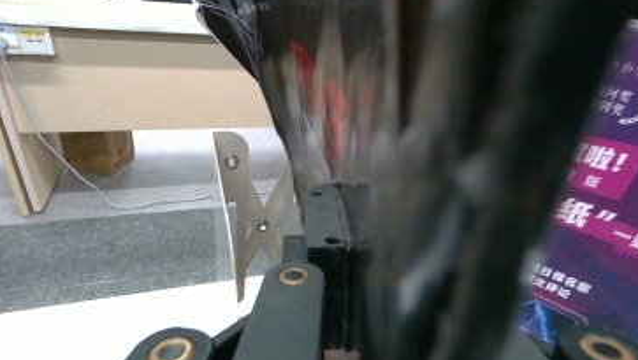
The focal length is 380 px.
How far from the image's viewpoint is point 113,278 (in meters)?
1.19

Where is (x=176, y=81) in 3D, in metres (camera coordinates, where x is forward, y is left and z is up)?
(1.313, 0.491, 0.339)

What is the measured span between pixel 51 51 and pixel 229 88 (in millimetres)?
546

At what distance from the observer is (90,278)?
118.0 centimetres

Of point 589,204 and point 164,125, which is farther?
point 164,125

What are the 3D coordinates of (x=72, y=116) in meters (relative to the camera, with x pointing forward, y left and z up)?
(1.271, 0.829, 0.213)

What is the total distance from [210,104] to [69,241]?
0.68 m

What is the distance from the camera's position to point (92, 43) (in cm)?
117.4

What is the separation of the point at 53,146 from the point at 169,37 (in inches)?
25.24

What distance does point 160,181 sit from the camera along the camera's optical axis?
1.69 meters

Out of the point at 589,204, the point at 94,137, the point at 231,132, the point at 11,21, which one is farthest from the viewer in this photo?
the point at 94,137

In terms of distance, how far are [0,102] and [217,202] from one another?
79.2 cm

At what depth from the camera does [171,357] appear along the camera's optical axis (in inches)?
2.18

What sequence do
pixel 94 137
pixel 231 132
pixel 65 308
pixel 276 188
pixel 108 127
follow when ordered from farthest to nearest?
pixel 94 137
pixel 108 127
pixel 65 308
pixel 276 188
pixel 231 132

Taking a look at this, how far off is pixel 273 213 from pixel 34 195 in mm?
1475

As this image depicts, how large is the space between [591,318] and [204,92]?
1.36 meters

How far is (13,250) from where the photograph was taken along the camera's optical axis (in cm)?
123.6

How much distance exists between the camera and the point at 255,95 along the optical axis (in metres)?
1.44

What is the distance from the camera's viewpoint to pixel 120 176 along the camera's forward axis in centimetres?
168.6

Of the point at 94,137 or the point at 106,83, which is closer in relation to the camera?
the point at 106,83

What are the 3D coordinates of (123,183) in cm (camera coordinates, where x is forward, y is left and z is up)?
(164.6, 85.0, -1.6)

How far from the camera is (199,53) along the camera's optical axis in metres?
1.29

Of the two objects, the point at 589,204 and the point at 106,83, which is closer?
the point at 589,204
